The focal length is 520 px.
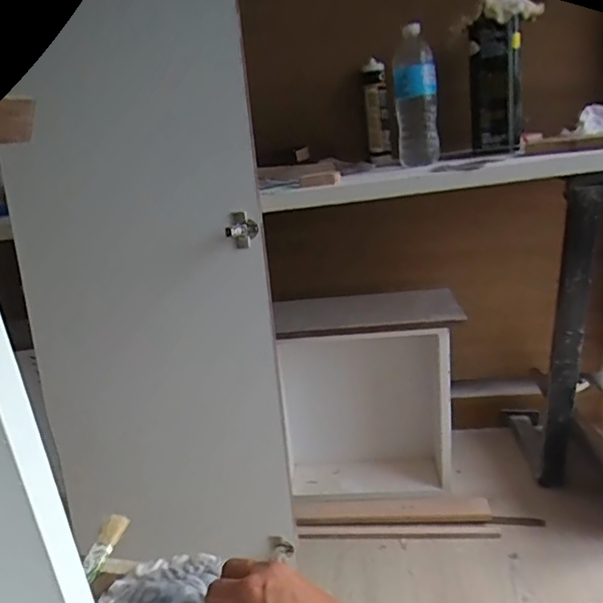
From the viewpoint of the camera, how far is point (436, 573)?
1063mm

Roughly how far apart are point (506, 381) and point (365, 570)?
626mm

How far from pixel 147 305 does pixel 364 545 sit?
0.68 m

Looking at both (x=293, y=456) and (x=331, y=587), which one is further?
(x=293, y=456)

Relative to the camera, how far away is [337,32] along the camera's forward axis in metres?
1.10

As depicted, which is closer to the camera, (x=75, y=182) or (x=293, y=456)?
(x=75, y=182)

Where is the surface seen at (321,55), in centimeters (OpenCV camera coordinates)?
(4.3, -54.5, 116.3)

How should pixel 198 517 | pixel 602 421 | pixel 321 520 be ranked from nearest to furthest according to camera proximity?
pixel 198 517
pixel 321 520
pixel 602 421

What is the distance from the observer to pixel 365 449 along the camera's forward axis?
1367 mm

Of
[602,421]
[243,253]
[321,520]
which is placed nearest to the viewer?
[243,253]

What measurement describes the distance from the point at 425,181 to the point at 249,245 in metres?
0.32

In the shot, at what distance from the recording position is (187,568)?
554mm

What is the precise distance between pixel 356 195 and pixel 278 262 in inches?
23.90

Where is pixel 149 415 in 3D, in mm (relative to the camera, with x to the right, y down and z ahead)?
(-293, 219, 1010)

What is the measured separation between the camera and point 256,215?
895 millimetres

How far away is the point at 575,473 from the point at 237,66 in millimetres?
1094

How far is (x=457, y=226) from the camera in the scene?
109.6cm

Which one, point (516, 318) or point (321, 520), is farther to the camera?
point (516, 318)

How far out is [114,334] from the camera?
995 millimetres

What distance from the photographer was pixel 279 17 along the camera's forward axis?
117.3cm

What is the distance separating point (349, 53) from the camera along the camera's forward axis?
3.617 ft

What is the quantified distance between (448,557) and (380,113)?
3.125 feet

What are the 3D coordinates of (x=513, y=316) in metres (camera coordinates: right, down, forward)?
(0.561, 0.039, 1.387)
